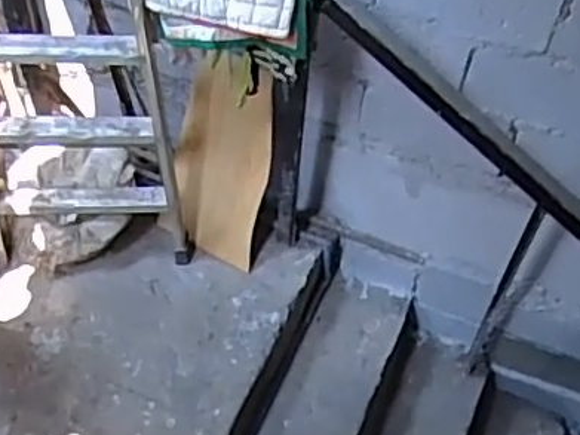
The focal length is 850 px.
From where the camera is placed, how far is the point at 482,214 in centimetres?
230.5

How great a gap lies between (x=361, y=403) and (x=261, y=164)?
2.425 feet

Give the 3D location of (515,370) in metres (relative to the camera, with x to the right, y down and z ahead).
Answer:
(0.706, 0.478, 2.692)

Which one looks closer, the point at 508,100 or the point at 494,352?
the point at 508,100

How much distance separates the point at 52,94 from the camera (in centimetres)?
247.3

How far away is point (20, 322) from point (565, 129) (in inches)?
58.93

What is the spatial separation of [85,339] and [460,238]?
3.536ft

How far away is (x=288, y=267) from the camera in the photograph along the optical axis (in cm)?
242.3

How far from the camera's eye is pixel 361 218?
2.477m

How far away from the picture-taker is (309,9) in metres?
1.727

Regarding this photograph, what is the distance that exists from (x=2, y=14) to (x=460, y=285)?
1.482 m

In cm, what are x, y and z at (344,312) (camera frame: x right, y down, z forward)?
(16.6, 28.8, 258.1)

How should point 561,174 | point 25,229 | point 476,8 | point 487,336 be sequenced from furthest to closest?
point 487,336 > point 25,229 > point 561,174 > point 476,8

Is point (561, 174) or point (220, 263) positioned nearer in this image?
point (561, 174)

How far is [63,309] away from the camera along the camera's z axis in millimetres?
2328

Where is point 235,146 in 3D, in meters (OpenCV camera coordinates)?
(-0.150, -0.194, 2.296)

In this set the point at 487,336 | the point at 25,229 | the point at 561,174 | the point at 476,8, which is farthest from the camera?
the point at 487,336

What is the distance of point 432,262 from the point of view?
8.188 feet

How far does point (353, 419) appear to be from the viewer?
7.847 ft

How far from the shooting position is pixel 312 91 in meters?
2.190

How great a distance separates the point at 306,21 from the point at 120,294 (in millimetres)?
1016

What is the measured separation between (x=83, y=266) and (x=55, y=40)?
748mm

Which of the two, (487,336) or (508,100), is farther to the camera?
(487,336)
